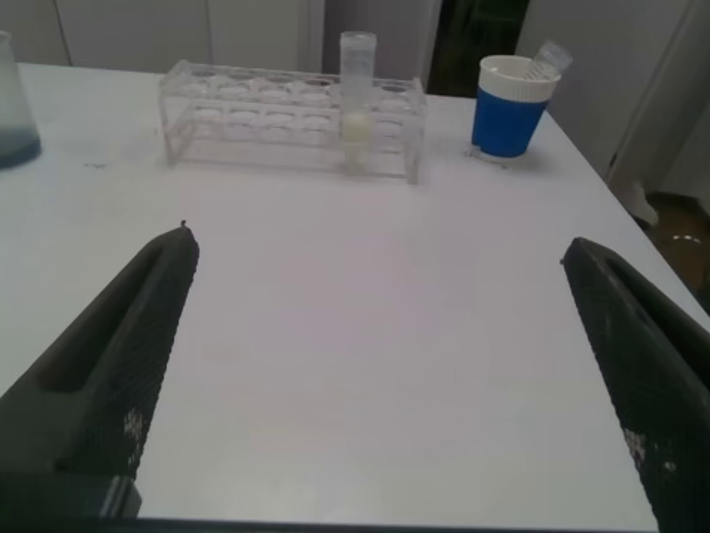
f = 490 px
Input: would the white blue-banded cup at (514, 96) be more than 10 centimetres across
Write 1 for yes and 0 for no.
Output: 0
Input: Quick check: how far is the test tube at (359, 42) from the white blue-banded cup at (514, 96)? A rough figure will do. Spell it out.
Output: Sixteen centimetres.
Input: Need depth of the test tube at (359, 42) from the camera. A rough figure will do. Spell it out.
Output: Forty centimetres.
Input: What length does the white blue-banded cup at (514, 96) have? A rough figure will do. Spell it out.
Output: Ten centimetres.
